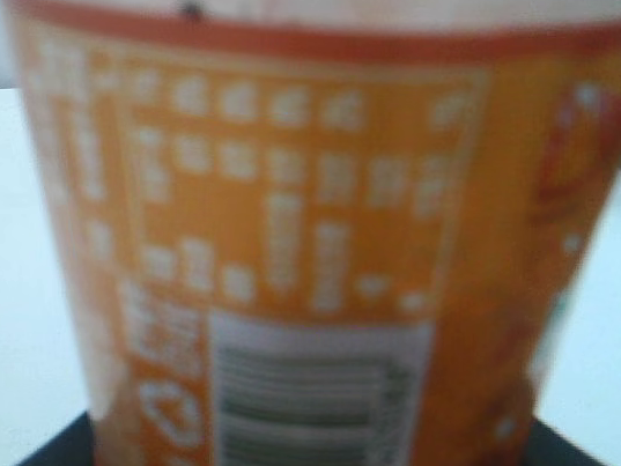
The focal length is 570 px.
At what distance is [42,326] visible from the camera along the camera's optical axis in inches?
9.97

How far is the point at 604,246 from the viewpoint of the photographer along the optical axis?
0.311 m

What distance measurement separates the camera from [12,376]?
0.227 meters

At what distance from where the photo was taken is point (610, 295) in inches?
10.87

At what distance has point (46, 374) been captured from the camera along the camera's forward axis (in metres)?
0.228

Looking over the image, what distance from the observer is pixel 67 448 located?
3.21 inches

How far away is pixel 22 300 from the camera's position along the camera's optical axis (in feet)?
0.886

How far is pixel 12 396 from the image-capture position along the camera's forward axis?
0.218 m

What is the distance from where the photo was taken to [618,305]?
0.270 metres

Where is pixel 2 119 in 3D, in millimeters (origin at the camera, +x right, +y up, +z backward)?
(-271, 100, -493)

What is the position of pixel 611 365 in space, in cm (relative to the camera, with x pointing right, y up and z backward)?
(12.1, -5.3, -23.7)

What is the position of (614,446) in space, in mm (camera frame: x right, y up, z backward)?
(104, -74, -203)
